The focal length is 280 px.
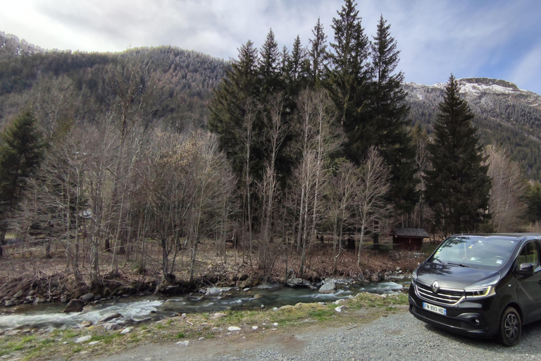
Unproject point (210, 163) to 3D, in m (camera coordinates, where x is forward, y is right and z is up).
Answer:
(19.47, -4.17, 1.19)

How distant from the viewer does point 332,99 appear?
1033 inches

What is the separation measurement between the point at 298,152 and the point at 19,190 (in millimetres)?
21495

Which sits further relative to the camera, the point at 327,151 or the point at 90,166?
the point at 327,151

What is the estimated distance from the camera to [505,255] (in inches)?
232

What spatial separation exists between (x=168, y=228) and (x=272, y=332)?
12006 millimetres

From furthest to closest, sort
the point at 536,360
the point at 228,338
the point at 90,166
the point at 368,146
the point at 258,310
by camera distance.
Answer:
the point at 368,146 → the point at 90,166 → the point at 258,310 → the point at 228,338 → the point at 536,360

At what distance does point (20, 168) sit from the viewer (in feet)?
70.0

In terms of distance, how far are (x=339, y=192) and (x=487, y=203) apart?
18.4 metres

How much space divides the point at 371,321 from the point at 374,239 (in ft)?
66.7

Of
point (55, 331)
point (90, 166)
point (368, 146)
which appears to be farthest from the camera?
point (368, 146)

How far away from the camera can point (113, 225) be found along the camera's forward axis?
18.6 metres

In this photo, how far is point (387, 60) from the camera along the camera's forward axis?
27.9 meters

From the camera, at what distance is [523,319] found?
557 centimetres

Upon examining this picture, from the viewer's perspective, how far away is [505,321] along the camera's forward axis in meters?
5.25

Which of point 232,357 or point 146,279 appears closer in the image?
point 232,357

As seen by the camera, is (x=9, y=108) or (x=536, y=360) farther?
(x=9, y=108)

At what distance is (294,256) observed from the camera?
2219 cm

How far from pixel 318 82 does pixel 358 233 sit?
49.0 ft

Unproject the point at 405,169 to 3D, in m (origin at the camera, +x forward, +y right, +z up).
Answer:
(25.38, 12.17, 0.99)

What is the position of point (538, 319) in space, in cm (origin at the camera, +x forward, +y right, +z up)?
(586, 558, -290)

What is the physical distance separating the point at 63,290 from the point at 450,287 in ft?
54.4

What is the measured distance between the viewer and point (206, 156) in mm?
19172
